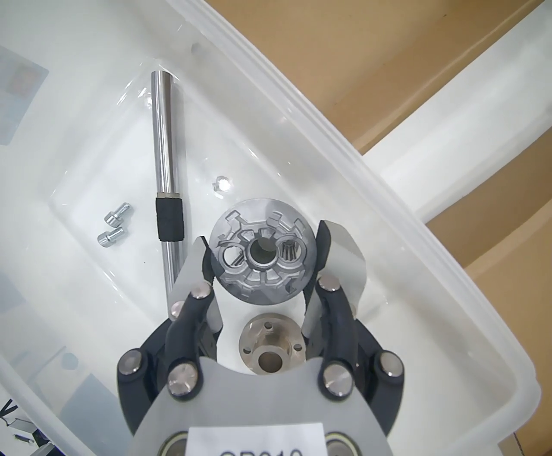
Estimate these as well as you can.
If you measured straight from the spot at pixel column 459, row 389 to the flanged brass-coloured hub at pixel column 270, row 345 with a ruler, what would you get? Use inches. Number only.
6.8
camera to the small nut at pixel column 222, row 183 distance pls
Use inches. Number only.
6.5
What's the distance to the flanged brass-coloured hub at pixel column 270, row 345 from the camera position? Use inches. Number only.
6.1
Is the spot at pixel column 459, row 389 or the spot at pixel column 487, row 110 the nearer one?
spot at pixel column 487, row 110
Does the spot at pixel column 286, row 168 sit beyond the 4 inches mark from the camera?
yes
